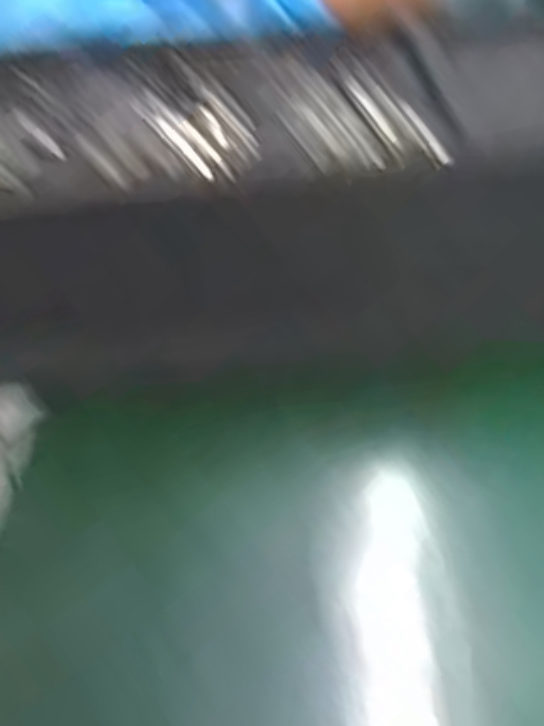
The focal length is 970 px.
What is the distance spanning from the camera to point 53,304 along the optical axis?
1.860 ft

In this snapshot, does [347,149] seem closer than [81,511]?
Yes

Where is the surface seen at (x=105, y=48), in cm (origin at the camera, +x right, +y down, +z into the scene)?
(-11.5, -21.7, 66.0)

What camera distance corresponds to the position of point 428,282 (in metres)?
0.585

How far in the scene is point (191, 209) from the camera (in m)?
0.563

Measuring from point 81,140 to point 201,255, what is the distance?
9.7cm

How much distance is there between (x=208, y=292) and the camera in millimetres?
590

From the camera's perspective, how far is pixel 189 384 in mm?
613

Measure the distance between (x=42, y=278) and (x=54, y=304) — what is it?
18 millimetres

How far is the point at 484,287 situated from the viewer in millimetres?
585

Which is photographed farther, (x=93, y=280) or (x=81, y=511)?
(x=81, y=511)

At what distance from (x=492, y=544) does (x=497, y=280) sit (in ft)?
0.524

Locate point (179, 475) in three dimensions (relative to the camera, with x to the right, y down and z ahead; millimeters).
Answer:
(-58, 71, 642)

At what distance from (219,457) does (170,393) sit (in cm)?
5.8

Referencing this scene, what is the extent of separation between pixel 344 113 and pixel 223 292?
0.130 m

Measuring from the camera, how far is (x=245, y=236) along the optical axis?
0.579 m

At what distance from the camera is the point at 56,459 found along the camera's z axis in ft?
2.050

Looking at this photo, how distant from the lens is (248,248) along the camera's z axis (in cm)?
58.4

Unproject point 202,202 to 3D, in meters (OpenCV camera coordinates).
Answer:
(-0.040, -0.093, 0.563)

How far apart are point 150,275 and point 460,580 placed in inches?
10.29
